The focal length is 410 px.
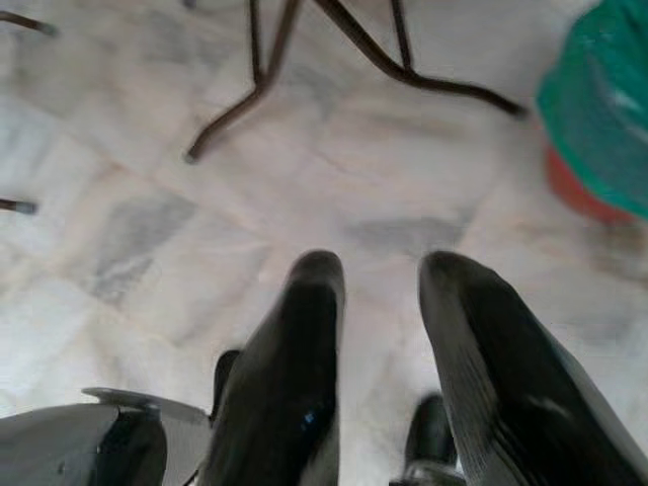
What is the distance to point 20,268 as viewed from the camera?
83.9cm

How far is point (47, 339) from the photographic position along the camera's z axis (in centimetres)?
78.1

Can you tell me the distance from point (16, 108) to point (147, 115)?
13.39 inches

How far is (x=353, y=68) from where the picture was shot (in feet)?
2.75

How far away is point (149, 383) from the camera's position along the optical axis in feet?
2.32

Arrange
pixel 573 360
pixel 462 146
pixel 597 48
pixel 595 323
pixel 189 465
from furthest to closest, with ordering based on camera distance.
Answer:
pixel 462 146 → pixel 595 323 → pixel 597 48 → pixel 189 465 → pixel 573 360

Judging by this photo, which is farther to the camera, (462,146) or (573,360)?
(462,146)

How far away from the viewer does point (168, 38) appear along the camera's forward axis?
2.994 feet

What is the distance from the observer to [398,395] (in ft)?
2.10

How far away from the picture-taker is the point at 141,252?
0.79 metres

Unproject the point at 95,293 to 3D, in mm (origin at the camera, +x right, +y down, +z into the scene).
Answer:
(-444, 98, 787)

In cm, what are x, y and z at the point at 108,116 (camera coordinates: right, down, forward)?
(-47.5, -27.5, 89.0)

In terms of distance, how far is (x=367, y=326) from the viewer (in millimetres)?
672

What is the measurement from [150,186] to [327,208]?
375 mm

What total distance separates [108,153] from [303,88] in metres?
0.44

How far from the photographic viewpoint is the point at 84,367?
746 millimetres

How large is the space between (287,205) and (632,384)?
61.2cm

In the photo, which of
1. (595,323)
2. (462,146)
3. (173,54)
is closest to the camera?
(595,323)

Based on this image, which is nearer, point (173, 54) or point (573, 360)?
point (573, 360)

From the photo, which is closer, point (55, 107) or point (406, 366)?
point (406, 366)

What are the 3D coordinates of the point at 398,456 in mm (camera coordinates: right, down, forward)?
(110, 324, 619)

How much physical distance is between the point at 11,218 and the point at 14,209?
0.04 metres

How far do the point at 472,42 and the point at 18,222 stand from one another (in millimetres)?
1035
